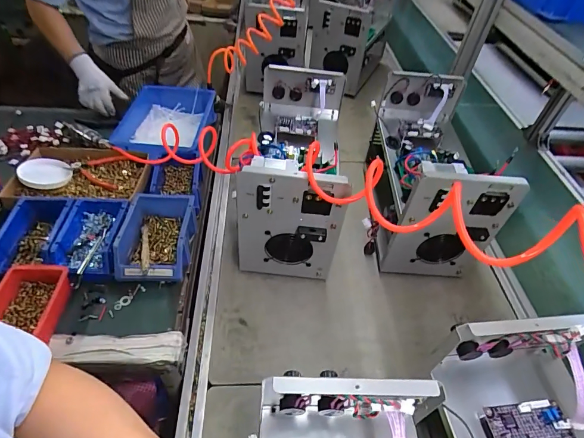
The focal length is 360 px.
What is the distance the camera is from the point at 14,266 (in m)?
0.63

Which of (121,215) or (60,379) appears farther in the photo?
(121,215)

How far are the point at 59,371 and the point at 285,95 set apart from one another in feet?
2.22

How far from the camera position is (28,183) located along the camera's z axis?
2.511 ft

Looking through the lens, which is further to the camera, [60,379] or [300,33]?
[300,33]

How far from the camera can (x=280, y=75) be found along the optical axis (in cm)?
77.8

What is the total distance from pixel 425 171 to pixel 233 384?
477 millimetres

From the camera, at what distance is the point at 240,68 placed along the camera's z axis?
1.30 m

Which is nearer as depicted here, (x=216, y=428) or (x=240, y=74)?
(x=216, y=428)

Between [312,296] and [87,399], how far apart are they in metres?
0.47

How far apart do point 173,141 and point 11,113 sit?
1.968 ft

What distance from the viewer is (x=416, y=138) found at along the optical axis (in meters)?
0.79

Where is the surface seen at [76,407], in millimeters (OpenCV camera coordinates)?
(-180, 158, 301)

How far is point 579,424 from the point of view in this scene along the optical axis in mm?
409

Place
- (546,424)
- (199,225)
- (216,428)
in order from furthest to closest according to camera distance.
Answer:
(199,225) → (216,428) → (546,424)

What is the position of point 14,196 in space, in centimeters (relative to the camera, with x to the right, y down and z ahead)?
(-56.5, -4.6, 73.4)

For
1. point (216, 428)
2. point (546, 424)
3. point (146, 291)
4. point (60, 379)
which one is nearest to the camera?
point (60, 379)

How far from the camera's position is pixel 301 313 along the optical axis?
0.71 meters

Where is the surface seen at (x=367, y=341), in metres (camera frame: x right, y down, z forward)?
(0.141, 0.230, 0.673)

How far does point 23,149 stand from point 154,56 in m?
0.48

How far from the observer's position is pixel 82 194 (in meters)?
0.77

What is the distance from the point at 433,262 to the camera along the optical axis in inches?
28.56

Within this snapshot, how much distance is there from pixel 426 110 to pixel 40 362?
0.84 meters
